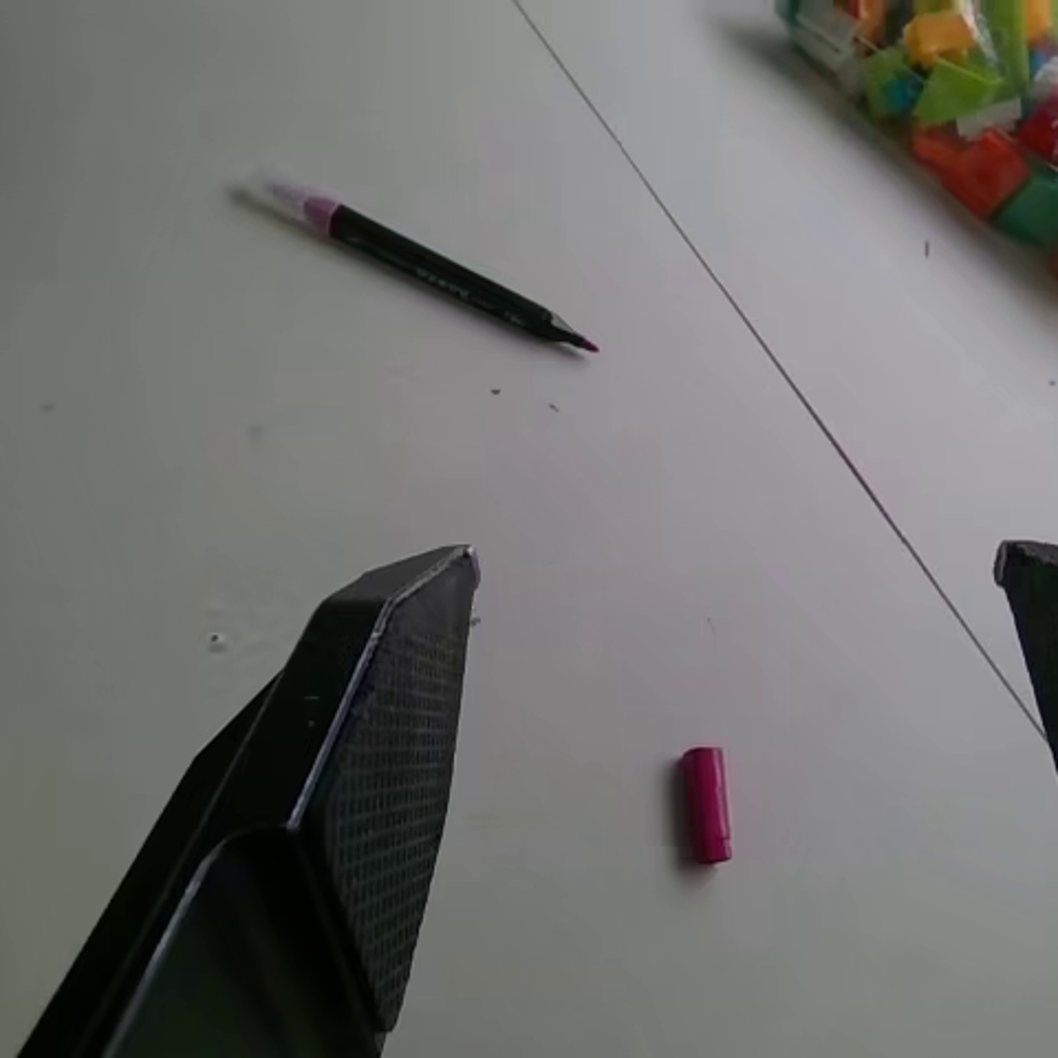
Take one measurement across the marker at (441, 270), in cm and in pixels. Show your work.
Physical size: about 13.5 cm
Edge pixels: (253, 181), (591, 342)
Apparent size = sqrt((591 - 253)^2 + (342 - 181)^2) = 374 px
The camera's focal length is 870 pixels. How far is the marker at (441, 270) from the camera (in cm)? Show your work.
Depth = focal length * physical size / apparent size = 870 * 13.5 / 374 = 31.4 cm
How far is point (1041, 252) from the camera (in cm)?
50.1
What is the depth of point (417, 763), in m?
0.079
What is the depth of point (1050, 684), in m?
0.091
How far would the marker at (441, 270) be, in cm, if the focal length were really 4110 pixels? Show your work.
Depth = focal length * physical size / apparent size = 4110 * 13.5 / 374 = 148.4 cm
